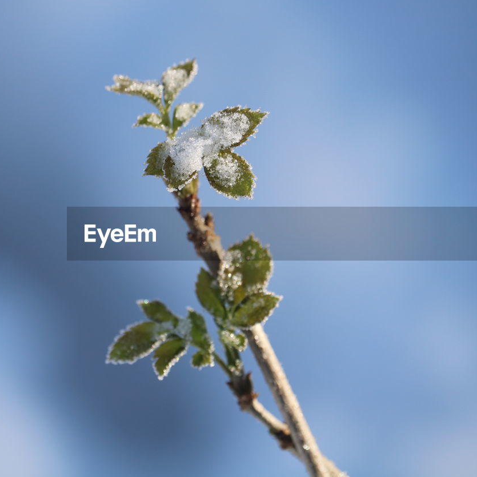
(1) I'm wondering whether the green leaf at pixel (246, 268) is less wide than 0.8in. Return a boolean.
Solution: true
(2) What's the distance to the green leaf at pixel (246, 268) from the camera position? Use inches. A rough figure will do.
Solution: around 4in
